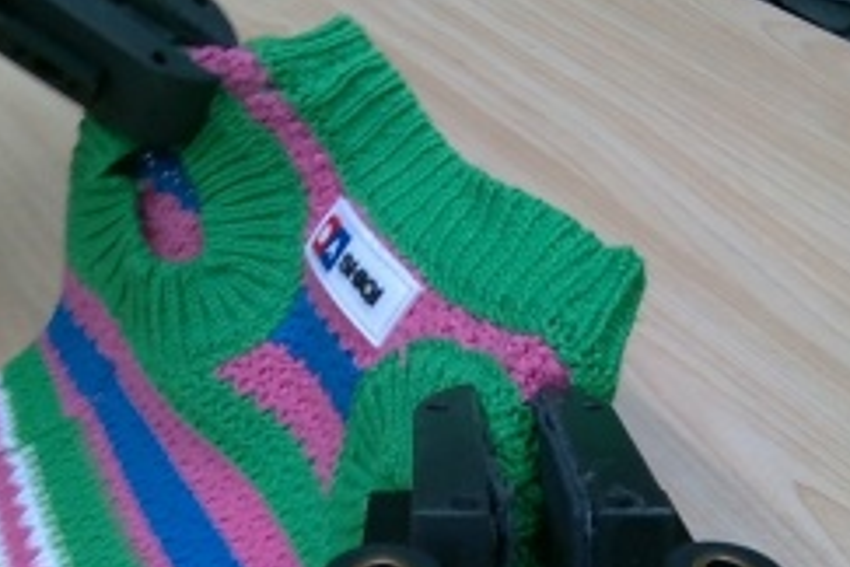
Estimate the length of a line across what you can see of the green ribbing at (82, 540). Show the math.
Actual size ≈ 1.4 cm
Edges: (62, 551), (117, 522)
Size in pixels = √((117 - 62)² + (551 - 522)²) = 62 px
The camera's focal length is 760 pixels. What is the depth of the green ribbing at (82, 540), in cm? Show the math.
Depth = focal length · actual size / size in pixels = 760 · 1.4 / 62 = 17.2 cm
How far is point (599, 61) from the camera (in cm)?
30.0
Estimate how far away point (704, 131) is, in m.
0.27
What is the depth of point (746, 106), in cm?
27.9
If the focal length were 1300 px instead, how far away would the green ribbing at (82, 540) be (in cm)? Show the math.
Depth = focal length · actual size / size in pixels = 1300 · 1.4 / 62 = 29.4 cm
